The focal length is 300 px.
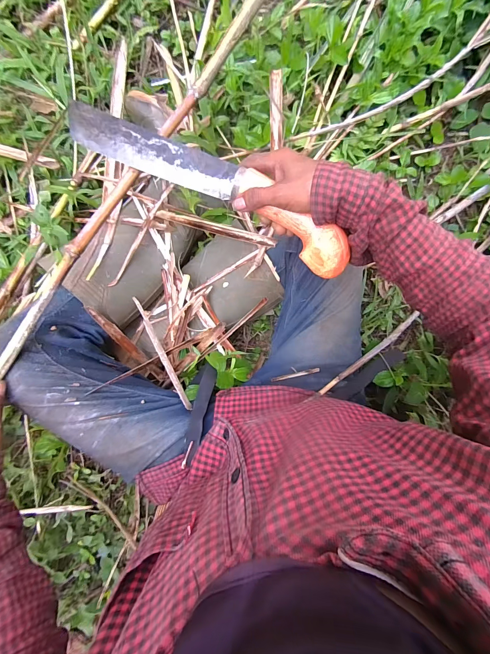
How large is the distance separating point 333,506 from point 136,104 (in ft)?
2.041

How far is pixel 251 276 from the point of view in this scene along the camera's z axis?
49.2 cm

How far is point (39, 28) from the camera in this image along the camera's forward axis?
1.815 feet

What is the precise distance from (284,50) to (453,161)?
37.4cm

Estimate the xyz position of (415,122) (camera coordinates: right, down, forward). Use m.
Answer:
(0.299, -0.357, 0.511)

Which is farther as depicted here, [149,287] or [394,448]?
[149,287]

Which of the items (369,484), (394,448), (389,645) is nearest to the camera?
(389,645)

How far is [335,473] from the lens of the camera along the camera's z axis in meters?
0.205

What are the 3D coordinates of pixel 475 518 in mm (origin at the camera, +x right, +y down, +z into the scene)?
(117, 97, 152)

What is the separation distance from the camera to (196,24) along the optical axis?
56.2 centimetres

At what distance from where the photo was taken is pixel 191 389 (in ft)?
1.613

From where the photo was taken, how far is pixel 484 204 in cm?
54.4

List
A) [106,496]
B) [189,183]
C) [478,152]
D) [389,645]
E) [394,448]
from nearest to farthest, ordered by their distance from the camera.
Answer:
[389,645] < [394,448] < [189,183] < [478,152] < [106,496]

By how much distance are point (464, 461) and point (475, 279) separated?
17.3 centimetres

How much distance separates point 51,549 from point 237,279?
0.608 meters

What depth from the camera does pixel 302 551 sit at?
15.7cm

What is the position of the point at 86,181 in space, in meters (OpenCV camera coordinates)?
(-0.290, -0.268, 0.563)

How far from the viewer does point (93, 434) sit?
43.9 centimetres

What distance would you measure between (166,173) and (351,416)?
0.353 meters

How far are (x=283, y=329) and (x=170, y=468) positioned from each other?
0.888ft

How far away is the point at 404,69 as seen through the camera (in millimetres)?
501

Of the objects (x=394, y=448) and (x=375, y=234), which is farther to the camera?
(x=375, y=234)

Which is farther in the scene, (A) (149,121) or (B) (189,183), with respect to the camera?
(A) (149,121)
